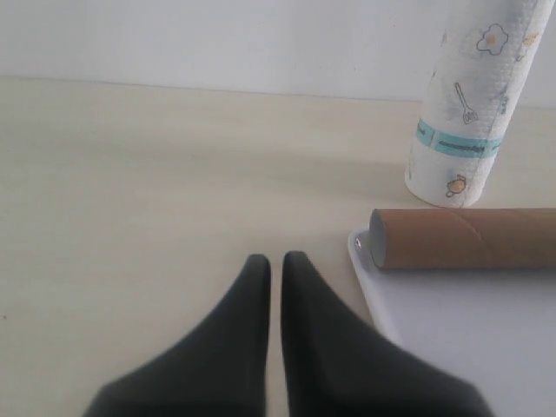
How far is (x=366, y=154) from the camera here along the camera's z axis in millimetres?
522

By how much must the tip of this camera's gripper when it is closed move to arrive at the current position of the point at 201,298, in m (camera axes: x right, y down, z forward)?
(-0.057, 0.050, 0.201)

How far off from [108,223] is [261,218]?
13.7 centimetres

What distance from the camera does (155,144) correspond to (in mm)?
508

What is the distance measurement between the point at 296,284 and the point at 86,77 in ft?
2.15

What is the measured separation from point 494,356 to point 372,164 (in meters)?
0.26

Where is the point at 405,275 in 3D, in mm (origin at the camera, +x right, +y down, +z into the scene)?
(104, 70, 347)

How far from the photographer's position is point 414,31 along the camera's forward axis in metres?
0.61

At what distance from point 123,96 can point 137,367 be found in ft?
1.44

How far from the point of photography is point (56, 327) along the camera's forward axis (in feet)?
0.96

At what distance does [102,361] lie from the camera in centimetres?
27.5

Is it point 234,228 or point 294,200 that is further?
point 294,200

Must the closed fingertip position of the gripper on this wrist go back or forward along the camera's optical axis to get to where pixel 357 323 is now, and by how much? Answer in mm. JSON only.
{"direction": "back", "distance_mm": 39}

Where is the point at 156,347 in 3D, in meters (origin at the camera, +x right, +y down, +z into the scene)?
(-0.079, 0.105, 0.286)

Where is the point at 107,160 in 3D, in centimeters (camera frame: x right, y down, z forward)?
(-18.6, -3.2, 47.2)

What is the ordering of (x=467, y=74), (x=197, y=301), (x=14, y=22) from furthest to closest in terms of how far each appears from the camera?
1. (x=14, y=22)
2. (x=467, y=74)
3. (x=197, y=301)

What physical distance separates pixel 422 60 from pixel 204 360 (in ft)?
2.13

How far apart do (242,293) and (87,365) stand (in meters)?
0.23

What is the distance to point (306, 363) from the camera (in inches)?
2.70

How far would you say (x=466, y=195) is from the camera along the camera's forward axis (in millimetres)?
432

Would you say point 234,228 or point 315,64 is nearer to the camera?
point 234,228

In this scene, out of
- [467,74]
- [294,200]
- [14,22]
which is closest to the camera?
[467,74]

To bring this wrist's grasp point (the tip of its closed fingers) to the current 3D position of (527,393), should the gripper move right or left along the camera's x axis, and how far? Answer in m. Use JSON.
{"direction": "right", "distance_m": 0.156}

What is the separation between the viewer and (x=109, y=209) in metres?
0.40

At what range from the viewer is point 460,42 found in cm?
37.6

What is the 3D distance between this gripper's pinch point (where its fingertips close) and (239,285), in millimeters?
30

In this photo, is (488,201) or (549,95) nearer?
(488,201)
